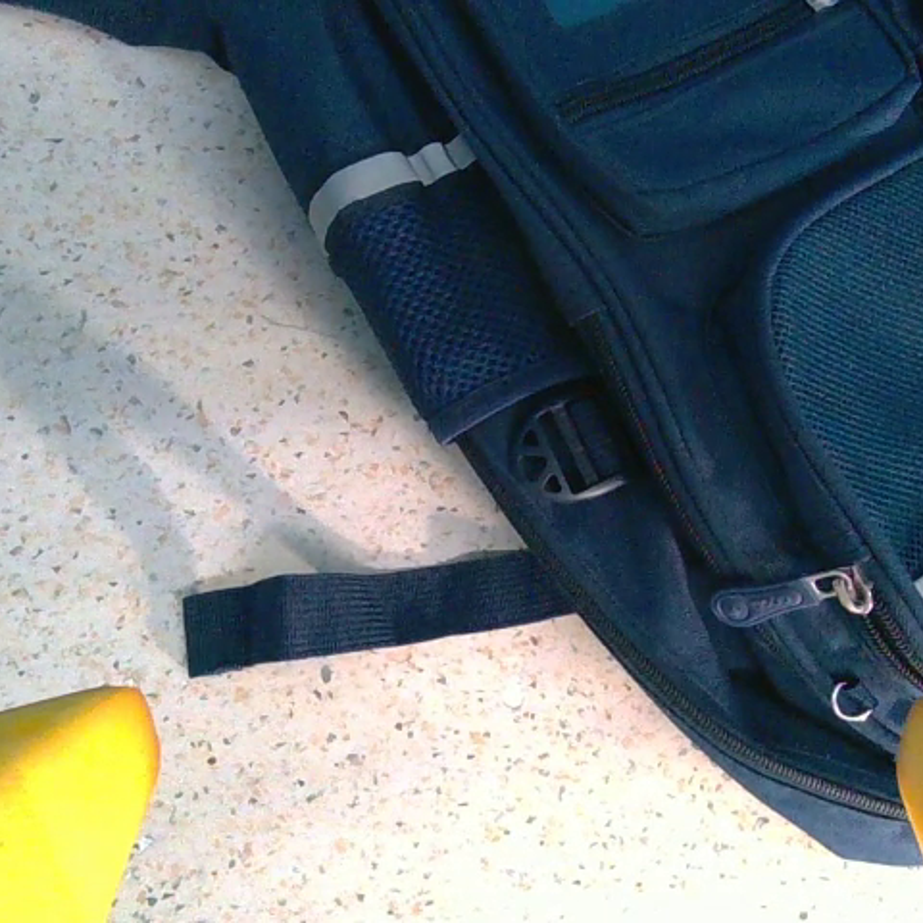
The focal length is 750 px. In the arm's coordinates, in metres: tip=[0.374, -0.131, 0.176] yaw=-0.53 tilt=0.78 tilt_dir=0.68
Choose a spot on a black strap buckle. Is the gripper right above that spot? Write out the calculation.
Black strap buckle: at (568, 456)
Going straight down, the gripper lands at: (362, 682)
Gap right in the picture ≈ 0.050 m
Gap up in the picture ≈ 0.067 m
Picture right, in the arm's axes = (cos(yaw), sin(yaw)) = (cos(-0.53), sin(-0.53)) = (0.863, -0.506)
Picture up, in the arm's axes = (-sin(yaw), cos(yaw)) = (0.506, 0.863)
Move = gap right × picture right + gap up × picture up = 0.050 × (0.863, -0.506) + 0.067 × (0.506, 0.863) = (0.077, 0.033) m
Goal = tip + move = (0.374, -0.131) + (0.077, 0.033) = (0.451, -0.098) m
Length of the move = √(0.077² + 0.033²) = 0.084 m
Lined up (within 0.02 m)? 0.084 ≥ 0.02, so no
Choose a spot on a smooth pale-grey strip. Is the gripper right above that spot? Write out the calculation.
Smooth pale-grey strip: at (375, 174)
Going straight down, the gripper lands at: (362, 682)
Gap right in the picture ≈ -0.012 m
Gap up in the picture ≈ 0.145 m
Picture right, in the arm's axes = (cos(yaw), sin(yaw)) = (cos(-0.53), sin(-0.53)) = (0.863, -0.506)
Picture up, in the arm's axes = (-sin(yaw), cos(yaw)) = (0.506, 0.863)
Move = gap right × picture right + gap up × picture up = -0.012 × (0.863, -0.506) + 0.145 × (0.506, 0.863) = (0.063, 0.131) m
Goal = tip + move = (0.374, -0.131) + (0.063, 0.131) = (0.437, 0.000) m
Length of the move = √(0.063² + 0.131²) = 0.145 m
Lined up (within 0.02 m)? 0.145 ≥ 0.02, so no
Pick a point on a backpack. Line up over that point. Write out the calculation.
Backpack: at (752, 283)
Going straight down, the gripper lands at: (362, 682)
Gap right in the picture ≈ 0.083 m
Gap up in the picture ≈ 0.104 m
Picture right, in the arm's axes = (cos(yaw), sin(yaw)) = (cos(-0.53), sin(-0.53)) = (0.863, -0.506)
Picture up, in the arm's axes = (-sin(yaw), cos(yaw)) = (0.506, 0.863)
Move = gap right × picture right + gap up × picture up = 0.083 × (0.863, -0.506) + 0.104 × (0.506, 0.863) = (0.124, 0.048) m
Goal = tip + move = (0.374, -0.131) + (0.124, 0.048) = (0.498, -0.083) m
Length of the move = √(0.124² + 0.048²) = 0.133 m
Lined up to begin with (within 0.02 m)? 0.133 ≥ 0.02, so no
